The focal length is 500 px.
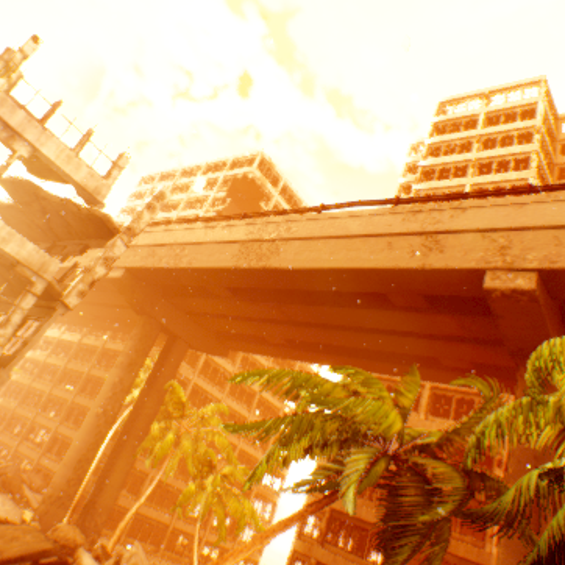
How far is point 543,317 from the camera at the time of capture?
17688 millimetres

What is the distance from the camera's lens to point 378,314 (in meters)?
24.6

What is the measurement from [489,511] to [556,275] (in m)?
8.79

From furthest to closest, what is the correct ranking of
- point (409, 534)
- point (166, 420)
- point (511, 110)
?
point (511, 110) → point (166, 420) → point (409, 534)

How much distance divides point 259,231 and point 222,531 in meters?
17.1

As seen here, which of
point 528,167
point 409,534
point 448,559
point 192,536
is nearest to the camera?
point 409,534

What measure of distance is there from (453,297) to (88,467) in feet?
76.8

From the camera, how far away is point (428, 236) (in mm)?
19877

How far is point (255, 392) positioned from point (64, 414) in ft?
67.1

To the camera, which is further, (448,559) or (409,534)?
(448,559)

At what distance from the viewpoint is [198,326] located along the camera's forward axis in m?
37.4

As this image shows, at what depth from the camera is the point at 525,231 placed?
1771cm

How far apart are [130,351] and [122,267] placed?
5.53 metres

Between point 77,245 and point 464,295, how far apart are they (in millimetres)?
15628

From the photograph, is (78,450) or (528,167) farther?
(528,167)

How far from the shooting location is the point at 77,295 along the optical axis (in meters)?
16.9

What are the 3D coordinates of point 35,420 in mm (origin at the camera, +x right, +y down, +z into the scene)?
(-26404, 14225, 54859)

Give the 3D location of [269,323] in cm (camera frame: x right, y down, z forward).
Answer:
(-88, 230, 3150)

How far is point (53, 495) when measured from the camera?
30.0 metres

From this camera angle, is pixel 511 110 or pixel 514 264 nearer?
pixel 514 264

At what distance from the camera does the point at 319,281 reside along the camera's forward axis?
937 inches

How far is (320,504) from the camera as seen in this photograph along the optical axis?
14.0 metres

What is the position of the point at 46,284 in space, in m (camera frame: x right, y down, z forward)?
(-7.61, 0.00, 15.88)
